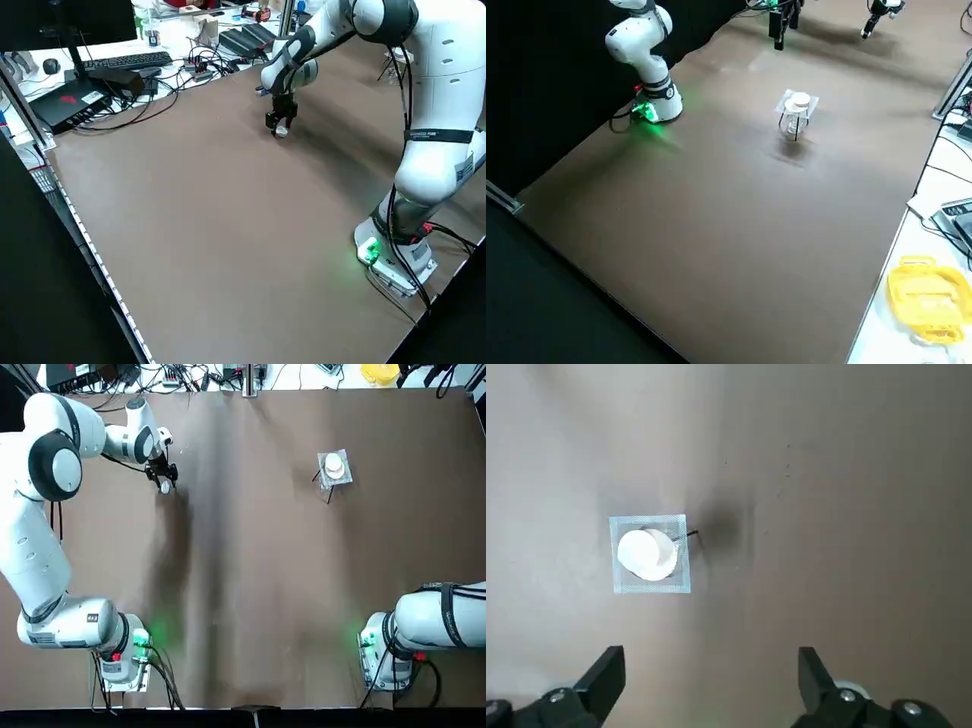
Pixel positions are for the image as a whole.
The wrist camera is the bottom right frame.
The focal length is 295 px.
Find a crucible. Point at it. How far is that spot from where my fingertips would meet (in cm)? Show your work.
Where the fingertips would meet: at (713, 650), depth ≈ 15.6 cm
Crucible: at (648, 554), depth ≈ 45.1 cm
Ahead = object depth - fingertip depth = 45.1 - 15.6 = 29.5 cm
Right of the fingertips ≈ -11.7 cm
Down from the fingertips ≈ -4.3 cm
Total distance = sqrt(ahead^2 + right^2 + down^2) = sqrt(29.5^2 + (-11.7)^2 + (-4.3)^2) = 32.0 cm
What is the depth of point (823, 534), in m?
0.574
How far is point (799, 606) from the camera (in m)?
0.596
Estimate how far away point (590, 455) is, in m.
0.587
